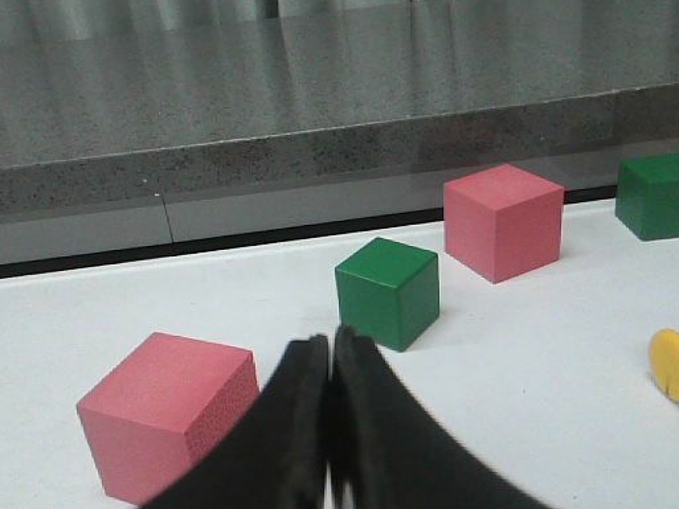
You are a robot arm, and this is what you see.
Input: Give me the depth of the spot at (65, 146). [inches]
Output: It's 20.9 in away.
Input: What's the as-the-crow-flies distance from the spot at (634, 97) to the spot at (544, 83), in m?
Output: It's about 0.072 m.
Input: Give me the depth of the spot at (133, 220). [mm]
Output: 542 mm, roughly.
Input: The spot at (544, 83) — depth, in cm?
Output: Depth: 55.4 cm.
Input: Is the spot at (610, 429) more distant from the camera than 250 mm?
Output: yes
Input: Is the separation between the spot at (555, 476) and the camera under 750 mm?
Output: yes
